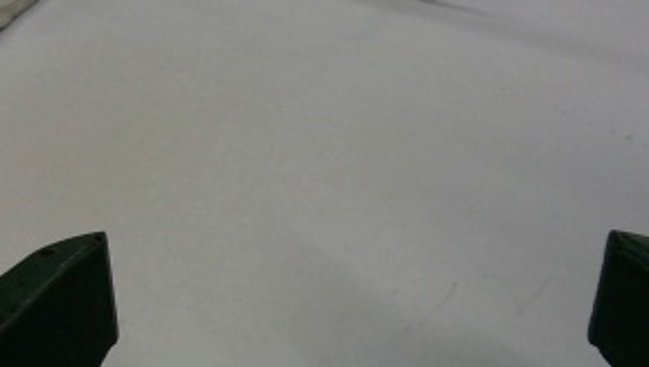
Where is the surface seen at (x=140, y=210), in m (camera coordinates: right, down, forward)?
(-0.072, 0.011, 0.189)

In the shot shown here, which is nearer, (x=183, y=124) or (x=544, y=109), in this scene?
(x=544, y=109)

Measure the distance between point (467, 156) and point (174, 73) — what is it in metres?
0.153

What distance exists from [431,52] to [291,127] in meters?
0.069

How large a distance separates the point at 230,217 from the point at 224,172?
24mm

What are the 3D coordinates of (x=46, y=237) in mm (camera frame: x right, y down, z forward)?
(-111, 22, 190)

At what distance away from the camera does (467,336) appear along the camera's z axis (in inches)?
5.23

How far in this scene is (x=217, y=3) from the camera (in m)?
0.287

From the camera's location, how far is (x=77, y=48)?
287mm

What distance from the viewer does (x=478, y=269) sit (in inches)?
5.73

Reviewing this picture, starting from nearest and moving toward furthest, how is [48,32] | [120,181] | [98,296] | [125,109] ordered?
[98,296] < [120,181] < [125,109] < [48,32]

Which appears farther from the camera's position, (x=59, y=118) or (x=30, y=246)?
(x=59, y=118)

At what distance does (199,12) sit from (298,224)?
6.76 inches

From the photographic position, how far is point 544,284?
139 millimetres

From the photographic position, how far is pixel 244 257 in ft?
0.541

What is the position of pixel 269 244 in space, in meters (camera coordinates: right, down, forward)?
(-0.019, 0.021, 0.167)

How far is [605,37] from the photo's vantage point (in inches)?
7.89

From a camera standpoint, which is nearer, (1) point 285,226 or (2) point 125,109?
(1) point 285,226

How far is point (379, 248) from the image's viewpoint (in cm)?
15.7

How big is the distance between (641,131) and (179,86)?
19.3 cm

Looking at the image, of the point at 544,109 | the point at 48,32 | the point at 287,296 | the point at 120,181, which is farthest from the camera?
the point at 48,32

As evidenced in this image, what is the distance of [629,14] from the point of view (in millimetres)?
207

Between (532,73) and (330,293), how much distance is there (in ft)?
0.392
